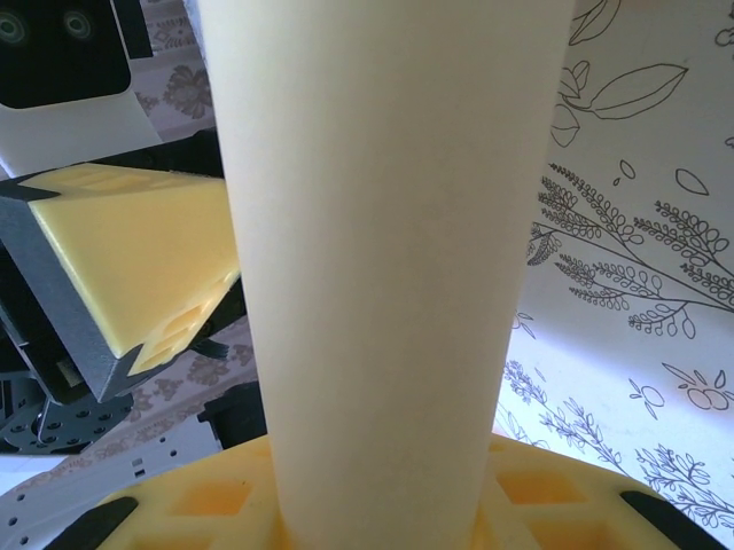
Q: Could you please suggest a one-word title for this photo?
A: Robotics
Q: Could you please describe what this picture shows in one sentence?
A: A close-up view shows a pale, smooth cylindrical object between yellow gripper fingers, with other robotic equipment on the left and a white surface printed with plant line drawings on the right.
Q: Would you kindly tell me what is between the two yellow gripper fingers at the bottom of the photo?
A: A smooth cream-coloured cylinder
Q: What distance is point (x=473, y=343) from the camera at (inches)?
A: 1.8 inches.
